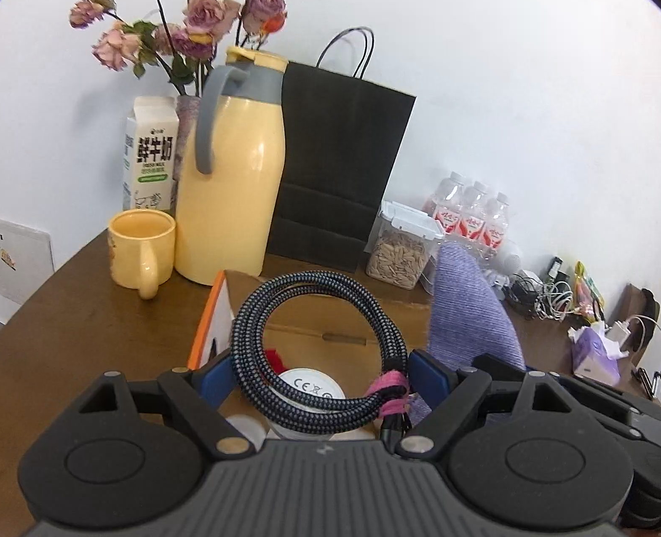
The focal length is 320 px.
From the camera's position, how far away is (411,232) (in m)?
0.518

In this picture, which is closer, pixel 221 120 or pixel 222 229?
pixel 221 120

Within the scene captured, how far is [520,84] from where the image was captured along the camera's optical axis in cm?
50.9

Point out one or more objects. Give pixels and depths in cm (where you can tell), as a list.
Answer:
- black bag [340,172]: 49.9 cm
- white round charger [311,388]
- yellow jug [232,198]: 36.4 cm
- open cardboard box [328,327]: 38.9 cm
- coiled cable [316,344]
- yellow mug [140,243]: 32.4 cm

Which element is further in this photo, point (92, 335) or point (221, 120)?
point (221, 120)

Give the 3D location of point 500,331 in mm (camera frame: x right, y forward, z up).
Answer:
(97, 158, -35)

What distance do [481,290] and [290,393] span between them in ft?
0.398

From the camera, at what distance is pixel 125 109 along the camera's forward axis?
503 millimetres

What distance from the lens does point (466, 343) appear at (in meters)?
0.172

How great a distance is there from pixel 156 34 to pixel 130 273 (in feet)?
1.340

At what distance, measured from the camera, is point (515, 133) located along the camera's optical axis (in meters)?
0.565

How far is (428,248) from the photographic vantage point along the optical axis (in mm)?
540

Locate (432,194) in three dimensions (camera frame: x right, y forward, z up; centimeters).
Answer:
(21.7, 63.4, 15.8)

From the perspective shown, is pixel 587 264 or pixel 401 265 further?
pixel 587 264

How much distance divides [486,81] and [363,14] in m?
0.285

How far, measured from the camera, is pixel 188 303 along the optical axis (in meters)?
0.371

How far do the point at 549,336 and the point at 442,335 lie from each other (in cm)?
60.2

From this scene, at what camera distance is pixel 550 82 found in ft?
1.636
